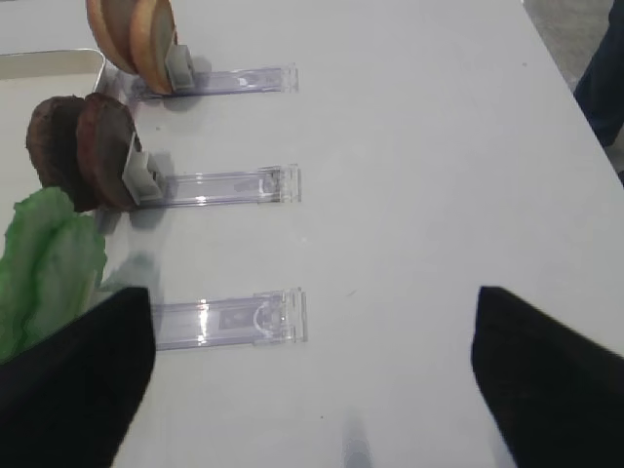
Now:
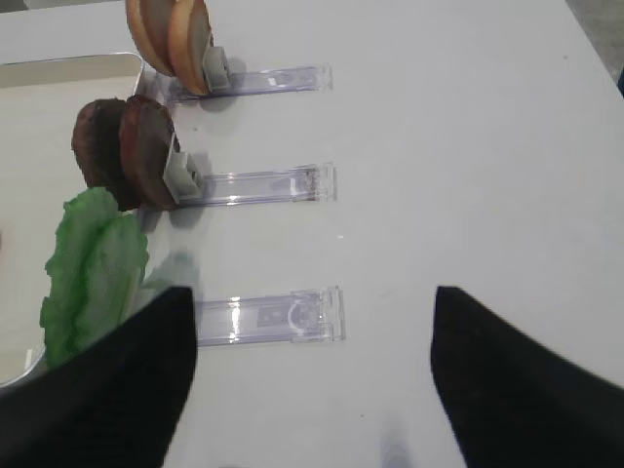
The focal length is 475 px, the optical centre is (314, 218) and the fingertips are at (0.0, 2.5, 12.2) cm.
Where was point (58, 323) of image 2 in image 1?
[7, 326]
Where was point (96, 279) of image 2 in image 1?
[48, 282]
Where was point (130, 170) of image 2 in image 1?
[87, 169]
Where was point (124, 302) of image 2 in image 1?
[79, 306]
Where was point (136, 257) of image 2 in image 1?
[93, 260]
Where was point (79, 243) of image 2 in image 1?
[30, 245]
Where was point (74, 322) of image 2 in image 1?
[24, 325]
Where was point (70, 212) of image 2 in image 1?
[21, 213]
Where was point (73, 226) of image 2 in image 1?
[23, 227]
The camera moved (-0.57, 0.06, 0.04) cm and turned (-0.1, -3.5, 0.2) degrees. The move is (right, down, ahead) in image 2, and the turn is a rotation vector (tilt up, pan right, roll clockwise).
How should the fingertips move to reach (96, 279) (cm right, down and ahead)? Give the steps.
Same point in image 1: (48, 282)
Lens distortion: small, but the parallax is too slight for a reliable depth
Depth ≈ 26.7 cm
Right of the camera = (x - centre x) × depth / focal length = (96 - 314) × 26.7 / 475 = -12.3 cm
Down from the camera = (y - centre y) × depth / focal length = (279 - 218) × 26.7 / 475 = 3.4 cm
From the fingertips = (right, down, depth) - fingertips = (-12.3, 3.4, 26.7) - (0.0, 2.5, 12.2) = (-12.3, 0.9, 14.5) cm
Between the fingers? no
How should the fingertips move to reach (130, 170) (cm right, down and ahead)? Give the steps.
Same point in image 1: (87, 169)
Lens distortion: small
Corrected for the turn = (87, 169) rotated by (0.1, 3.5, -0.2) degrees = (121, 170)
Shift in x = 121 - 130 = -9 px, too small to triangulate
Depth ≈ 34.7 cm
Right of the camera = (x - centre x) × depth / focal length = (130 - 314) × 34.7 / 475 = -13.4 cm
Down from the camera = (y - centre y) × depth / focal length = (170 - 218) × 34.7 / 475 = -3.5 cm
From the fingertips = (right, down, depth) - fingertips = (-13.4, -3.5, 34.7) - (0.0, 2.5, 12.2) = (-13.4, -6.0, 22.5) cm
Between the fingers? no
